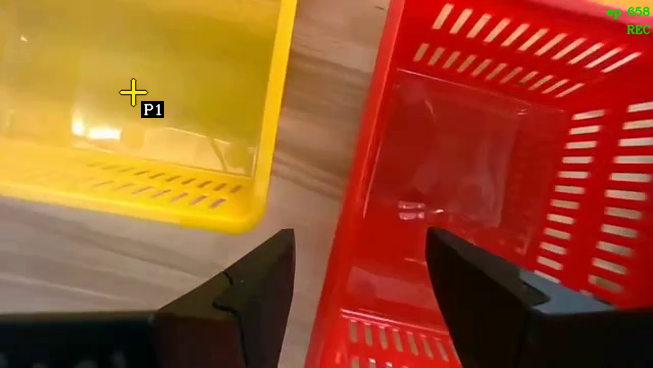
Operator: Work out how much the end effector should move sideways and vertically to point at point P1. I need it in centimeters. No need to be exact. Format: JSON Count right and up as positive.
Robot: {"right_cm": -11, "up_cm": 4}
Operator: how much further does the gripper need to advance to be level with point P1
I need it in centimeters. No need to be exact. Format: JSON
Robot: {"answer_cm": 8}
